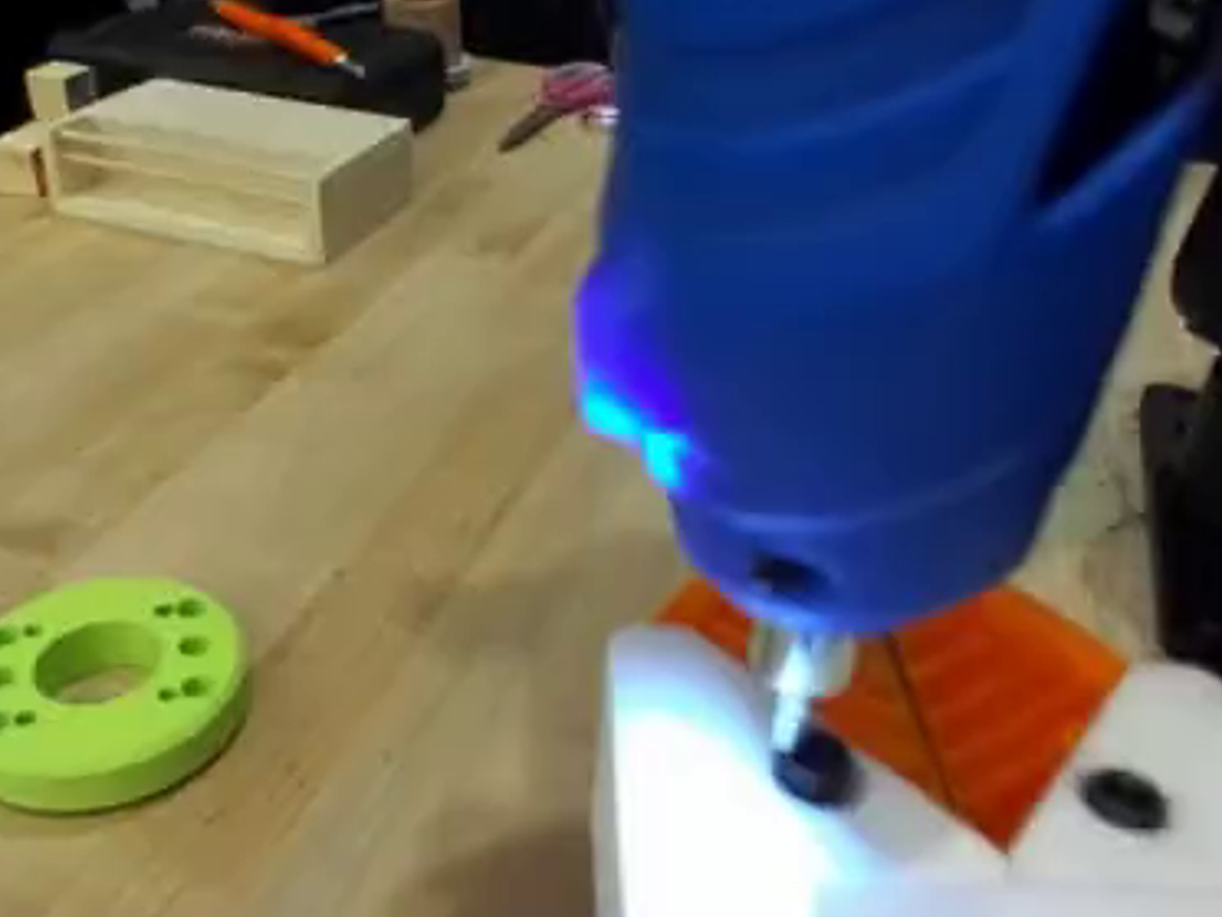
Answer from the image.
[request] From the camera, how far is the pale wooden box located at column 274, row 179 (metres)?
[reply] About 0.658m
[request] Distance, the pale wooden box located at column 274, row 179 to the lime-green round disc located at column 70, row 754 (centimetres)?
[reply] About 39.8cm
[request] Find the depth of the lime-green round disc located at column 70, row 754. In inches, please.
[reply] About 13.3in
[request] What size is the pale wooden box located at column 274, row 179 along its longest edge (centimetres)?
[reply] About 20.8cm
